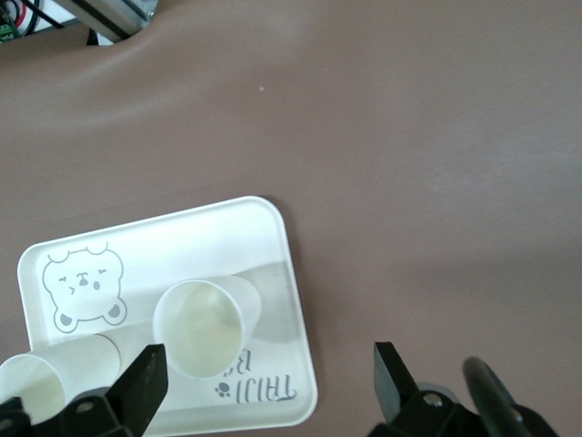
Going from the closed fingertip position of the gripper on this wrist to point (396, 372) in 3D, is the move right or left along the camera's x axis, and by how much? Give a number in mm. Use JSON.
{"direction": "right", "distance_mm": 47}

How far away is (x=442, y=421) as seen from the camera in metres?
0.09

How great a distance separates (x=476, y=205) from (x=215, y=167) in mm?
248

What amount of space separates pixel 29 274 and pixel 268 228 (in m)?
0.28

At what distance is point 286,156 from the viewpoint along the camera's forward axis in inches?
13.43

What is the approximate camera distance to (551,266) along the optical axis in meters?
0.30

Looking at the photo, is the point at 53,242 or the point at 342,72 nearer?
the point at 342,72

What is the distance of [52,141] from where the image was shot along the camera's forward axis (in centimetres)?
39.1

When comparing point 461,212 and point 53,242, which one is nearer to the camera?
point 461,212

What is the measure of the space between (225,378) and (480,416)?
0.30 m

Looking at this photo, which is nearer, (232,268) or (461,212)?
(461,212)

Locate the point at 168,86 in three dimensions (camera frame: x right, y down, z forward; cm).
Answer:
(-12.9, -13.8, 36.4)

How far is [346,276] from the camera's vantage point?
0.33m

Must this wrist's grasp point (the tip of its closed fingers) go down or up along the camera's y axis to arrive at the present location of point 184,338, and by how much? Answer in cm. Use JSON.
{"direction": "down", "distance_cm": 4.0}

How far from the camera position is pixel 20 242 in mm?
401

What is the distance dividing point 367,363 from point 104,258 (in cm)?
29.3

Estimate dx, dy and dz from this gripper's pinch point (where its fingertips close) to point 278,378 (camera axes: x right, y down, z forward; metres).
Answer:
(-0.003, 0.094, 0.178)

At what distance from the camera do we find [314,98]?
1.101ft

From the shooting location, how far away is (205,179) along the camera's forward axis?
14.07 inches

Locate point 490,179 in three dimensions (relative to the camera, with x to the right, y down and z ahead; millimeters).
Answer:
(173, -35, 307)

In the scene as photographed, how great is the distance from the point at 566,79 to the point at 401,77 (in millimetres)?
135

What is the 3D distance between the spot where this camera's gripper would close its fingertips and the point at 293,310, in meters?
0.18

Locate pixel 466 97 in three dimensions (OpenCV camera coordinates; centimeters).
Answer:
(15.4, -10.8, 31.0)

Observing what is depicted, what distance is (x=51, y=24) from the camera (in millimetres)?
387

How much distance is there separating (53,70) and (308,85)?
0.29 metres
